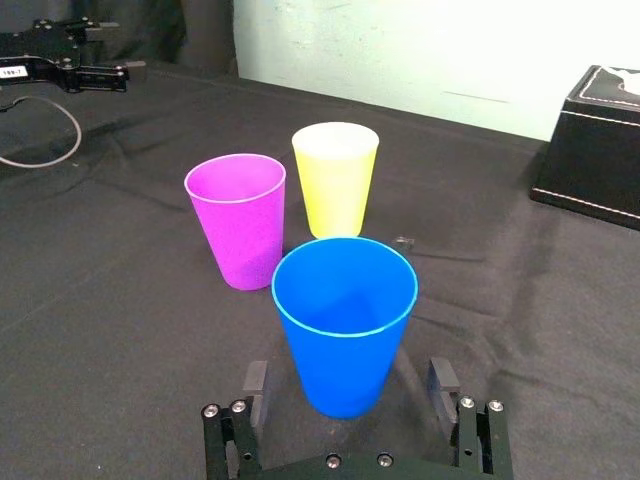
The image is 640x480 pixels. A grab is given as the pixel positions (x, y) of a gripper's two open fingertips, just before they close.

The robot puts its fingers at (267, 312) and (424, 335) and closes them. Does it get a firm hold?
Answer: Yes

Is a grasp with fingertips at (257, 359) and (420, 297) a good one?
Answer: Yes

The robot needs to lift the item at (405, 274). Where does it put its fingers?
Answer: [[255, 320], [431, 326]]

